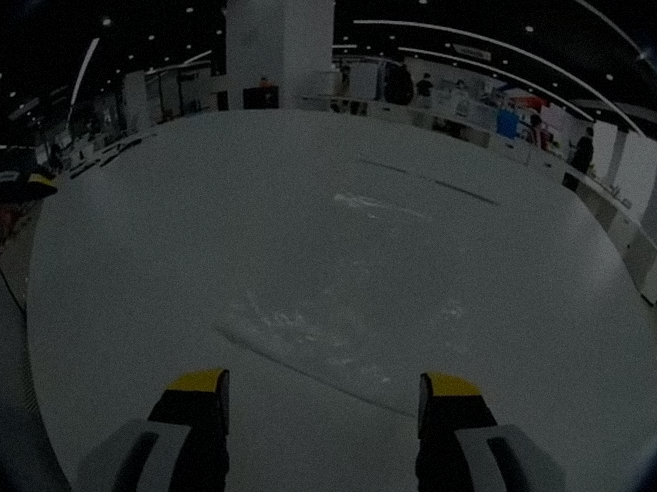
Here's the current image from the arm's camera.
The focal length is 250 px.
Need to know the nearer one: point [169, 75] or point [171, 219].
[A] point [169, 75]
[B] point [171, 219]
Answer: B
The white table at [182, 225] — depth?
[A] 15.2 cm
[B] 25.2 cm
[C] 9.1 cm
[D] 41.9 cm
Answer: B
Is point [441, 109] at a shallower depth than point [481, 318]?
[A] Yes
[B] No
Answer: B
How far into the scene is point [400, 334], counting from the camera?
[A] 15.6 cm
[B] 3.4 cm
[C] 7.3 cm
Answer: A
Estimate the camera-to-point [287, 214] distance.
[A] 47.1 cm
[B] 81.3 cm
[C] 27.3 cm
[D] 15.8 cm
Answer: C
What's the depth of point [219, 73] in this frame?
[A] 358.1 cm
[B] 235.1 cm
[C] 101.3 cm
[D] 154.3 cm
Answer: B
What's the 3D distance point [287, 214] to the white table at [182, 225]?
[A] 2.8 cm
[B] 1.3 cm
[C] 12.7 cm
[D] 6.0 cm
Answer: C
